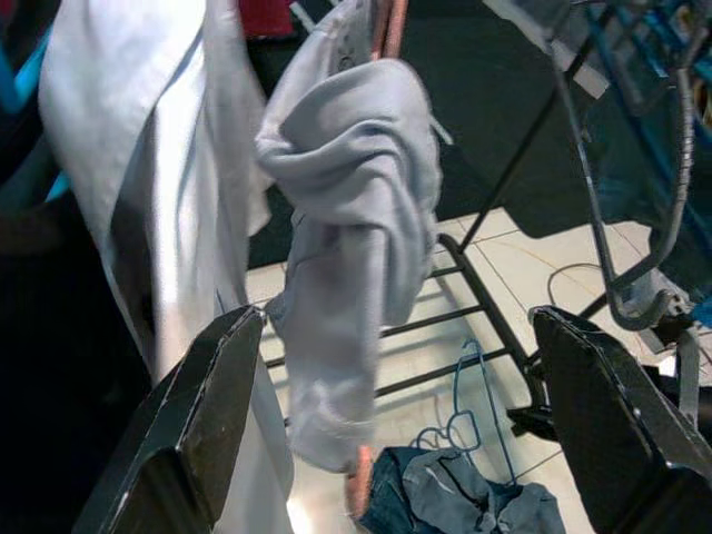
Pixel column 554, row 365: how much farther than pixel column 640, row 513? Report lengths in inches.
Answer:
~1.1 inches
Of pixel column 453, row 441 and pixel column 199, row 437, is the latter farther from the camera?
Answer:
no
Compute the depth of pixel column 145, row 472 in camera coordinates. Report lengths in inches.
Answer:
~2.5 inches
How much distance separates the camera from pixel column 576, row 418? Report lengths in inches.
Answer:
~3.4 inches
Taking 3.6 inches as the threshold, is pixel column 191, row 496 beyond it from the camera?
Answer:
no
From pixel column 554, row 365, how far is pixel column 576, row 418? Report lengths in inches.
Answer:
~0.5 inches
